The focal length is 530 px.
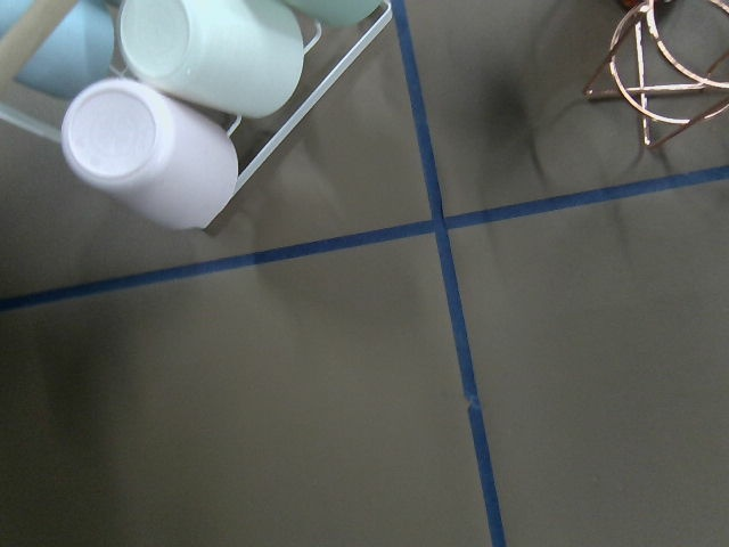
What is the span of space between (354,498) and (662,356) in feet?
0.817

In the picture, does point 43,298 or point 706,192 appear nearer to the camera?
point 706,192

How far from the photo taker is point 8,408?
0.432 metres

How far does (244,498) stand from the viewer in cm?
40.9

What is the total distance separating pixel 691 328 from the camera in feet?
1.249

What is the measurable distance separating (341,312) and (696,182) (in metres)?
0.278

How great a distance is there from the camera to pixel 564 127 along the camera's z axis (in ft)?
1.296

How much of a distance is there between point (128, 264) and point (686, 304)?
426 millimetres

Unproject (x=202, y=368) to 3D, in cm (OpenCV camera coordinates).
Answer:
(-12.8, 7.2, 41.7)

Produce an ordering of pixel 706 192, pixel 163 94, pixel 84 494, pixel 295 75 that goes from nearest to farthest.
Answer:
pixel 163 94, pixel 295 75, pixel 706 192, pixel 84 494

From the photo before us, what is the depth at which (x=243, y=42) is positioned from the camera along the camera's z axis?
27.8 centimetres

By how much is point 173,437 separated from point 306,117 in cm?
27.2

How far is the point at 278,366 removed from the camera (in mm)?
411

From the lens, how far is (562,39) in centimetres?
39.7

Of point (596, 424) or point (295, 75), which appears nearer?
point (295, 75)

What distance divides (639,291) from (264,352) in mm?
283

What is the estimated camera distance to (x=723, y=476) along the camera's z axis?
37.5cm

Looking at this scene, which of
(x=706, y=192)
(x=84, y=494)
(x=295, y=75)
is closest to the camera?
(x=295, y=75)

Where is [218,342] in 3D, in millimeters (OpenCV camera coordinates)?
(-115, 52, 416)

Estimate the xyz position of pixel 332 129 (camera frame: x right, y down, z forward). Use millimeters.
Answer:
(-26, -115, 413)

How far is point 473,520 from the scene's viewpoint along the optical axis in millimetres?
391

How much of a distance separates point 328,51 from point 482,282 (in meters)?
0.214

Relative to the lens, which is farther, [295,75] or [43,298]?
[43,298]
